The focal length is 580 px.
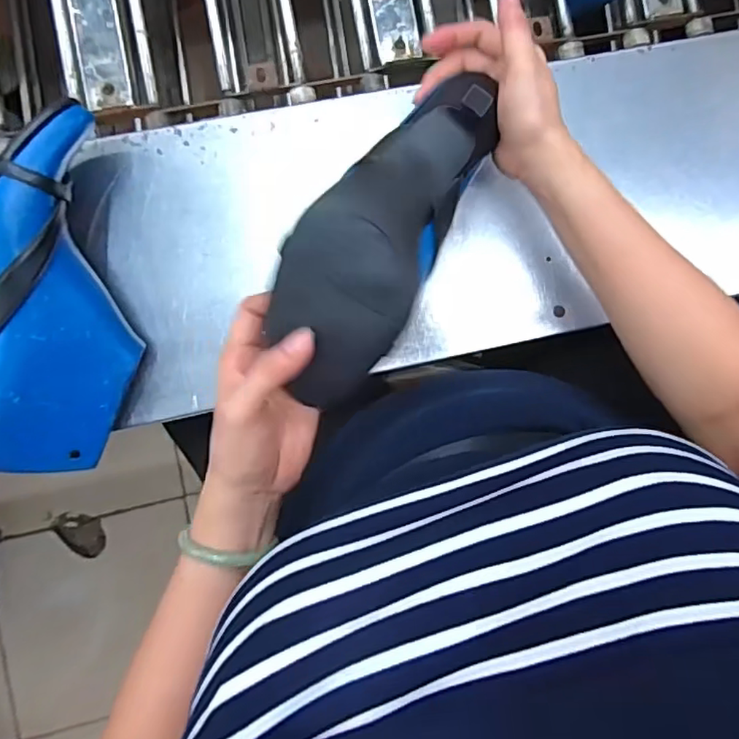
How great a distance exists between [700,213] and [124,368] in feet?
1.67

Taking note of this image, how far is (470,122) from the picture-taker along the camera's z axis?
35.9 centimetres

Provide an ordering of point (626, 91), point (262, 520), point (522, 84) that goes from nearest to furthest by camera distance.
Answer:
point (522, 84) → point (262, 520) → point (626, 91)

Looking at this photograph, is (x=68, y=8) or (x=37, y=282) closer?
(x=37, y=282)

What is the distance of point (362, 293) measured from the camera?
1.148 ft

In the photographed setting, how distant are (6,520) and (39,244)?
111.2 centimetres

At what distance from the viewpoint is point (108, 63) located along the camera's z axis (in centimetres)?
51.1

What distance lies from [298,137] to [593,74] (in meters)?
0.27

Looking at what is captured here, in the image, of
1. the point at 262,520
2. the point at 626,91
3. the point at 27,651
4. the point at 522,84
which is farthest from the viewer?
the point at 27,651

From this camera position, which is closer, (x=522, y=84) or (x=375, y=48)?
(x=522, y=84)

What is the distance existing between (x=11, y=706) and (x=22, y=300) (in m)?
1.27

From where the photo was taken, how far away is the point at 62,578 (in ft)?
4.52

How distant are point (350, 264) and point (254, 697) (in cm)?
21.0

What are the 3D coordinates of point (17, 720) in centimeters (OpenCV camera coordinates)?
(-67.0, 65.8, 140.4)

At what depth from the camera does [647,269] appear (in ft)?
1.20

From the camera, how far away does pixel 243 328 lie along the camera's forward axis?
39.0 cm

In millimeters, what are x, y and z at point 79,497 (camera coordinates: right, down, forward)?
(-566, 229, 1327)

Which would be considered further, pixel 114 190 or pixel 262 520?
pixel 114 190

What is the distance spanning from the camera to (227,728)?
9.50 inches

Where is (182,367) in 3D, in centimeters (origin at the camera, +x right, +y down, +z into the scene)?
(-15.0, -1.1, 51.6)

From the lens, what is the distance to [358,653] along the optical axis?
0.844ft

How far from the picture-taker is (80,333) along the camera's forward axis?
1.491 ft

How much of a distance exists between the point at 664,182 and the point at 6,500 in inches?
54.23
